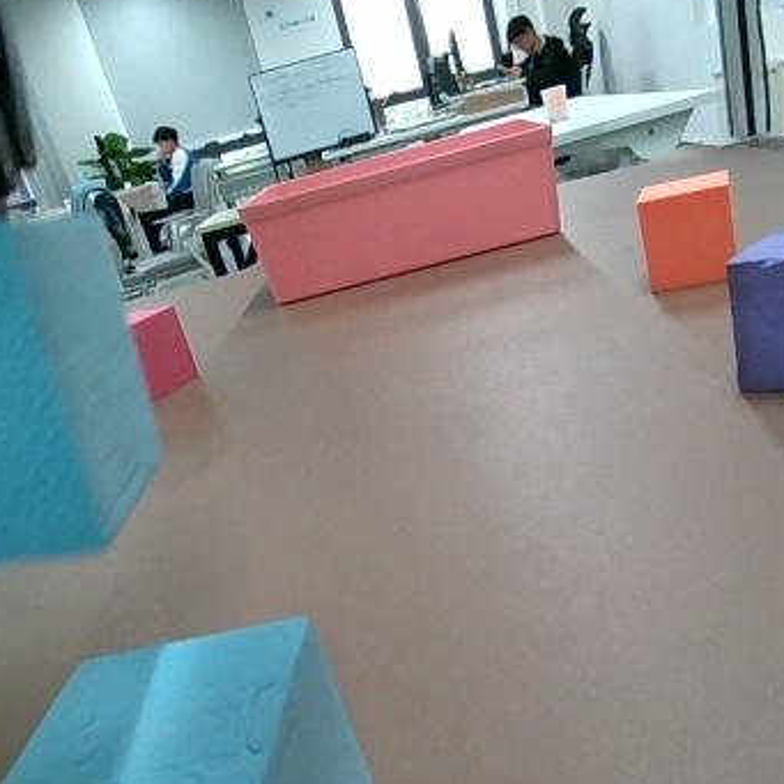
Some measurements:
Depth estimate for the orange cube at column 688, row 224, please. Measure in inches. 23.7in
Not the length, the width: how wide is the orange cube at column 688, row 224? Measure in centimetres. 5.7cm
